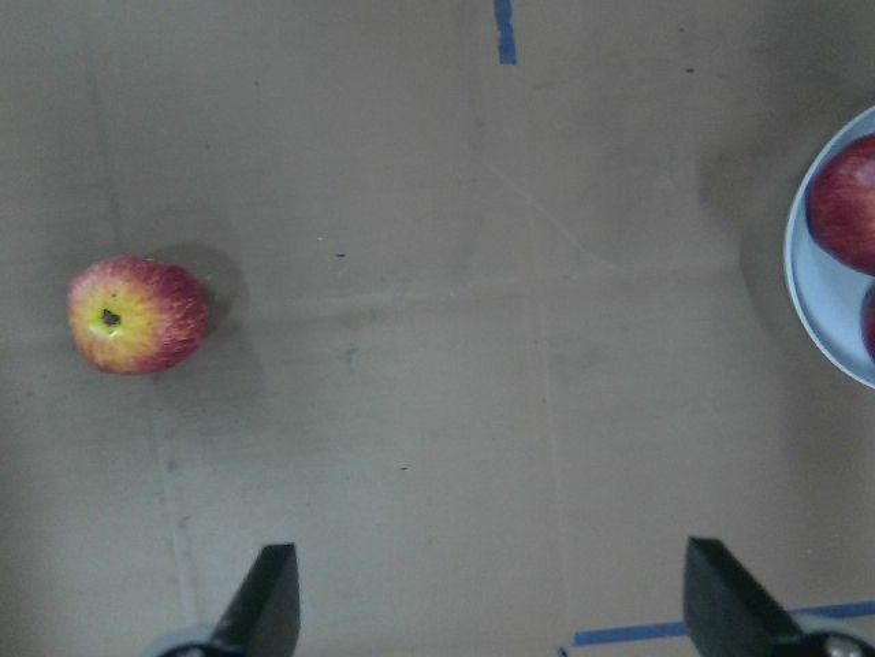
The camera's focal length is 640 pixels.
<question>sideways offset the plate seen at (827,290) vs gripper
a) right 22.3 cm b) left 22.3 cm</question>
<answer>a</answer>
<question>Tell me the distance from the camera to the plate seen at (827,290).
a) 70.4 cm b) 38.8 cm</question>
<answer>b</answer>
<question>what's the forward distance to the apple seen at (138,314) from the fingertips along the tool axis
a) 18.1 cm b) 33.5 cm</question>
<answer>a</answer>
<question>What translation, sideways and vertical only, points the jaws at the apple seen at (138,314)?
a) right 17.4 cm, then down 4.8 cm b) left 17.4 cm, then down 4.8 cm c) right 17.4 cm, then up 4.8 cm d) left 17.4 cm, then up 4.8 cm</question>
<answer>d</answer>
